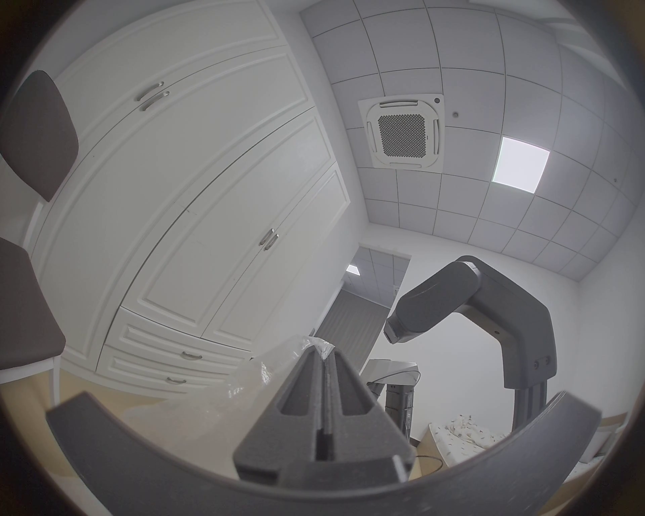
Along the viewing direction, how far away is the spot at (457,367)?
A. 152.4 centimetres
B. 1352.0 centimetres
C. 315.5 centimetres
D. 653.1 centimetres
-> A.
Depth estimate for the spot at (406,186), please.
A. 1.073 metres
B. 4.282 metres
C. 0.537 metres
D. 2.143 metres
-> D.
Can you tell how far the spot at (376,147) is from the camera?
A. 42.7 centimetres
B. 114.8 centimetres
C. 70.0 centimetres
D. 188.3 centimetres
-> D.
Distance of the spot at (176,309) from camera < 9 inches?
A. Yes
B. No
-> B.
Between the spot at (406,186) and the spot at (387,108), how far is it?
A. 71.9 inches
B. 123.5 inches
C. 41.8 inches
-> C.
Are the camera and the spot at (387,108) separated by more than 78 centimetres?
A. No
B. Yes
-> B.
